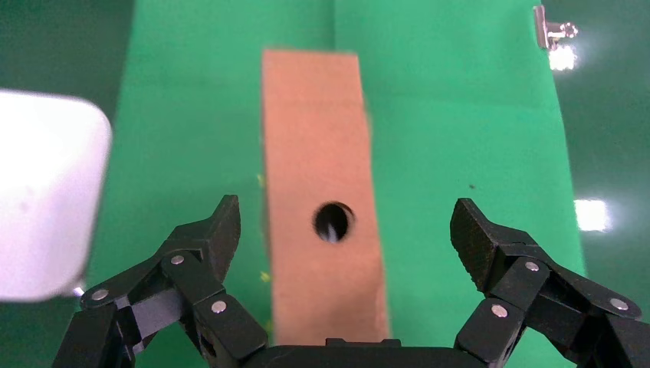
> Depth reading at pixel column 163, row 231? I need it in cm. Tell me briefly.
40.7 centimeters from the camera.
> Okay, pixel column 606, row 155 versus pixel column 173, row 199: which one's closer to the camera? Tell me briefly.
It's pixel column 173, row 199.
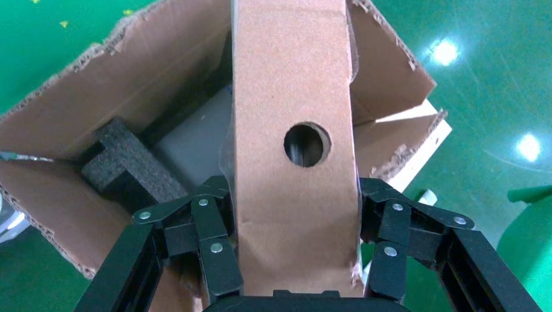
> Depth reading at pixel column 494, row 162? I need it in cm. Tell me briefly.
66.8 centimeters from the camera.
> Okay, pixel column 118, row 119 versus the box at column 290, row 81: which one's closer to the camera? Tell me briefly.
It's the box at column 290, row 81.
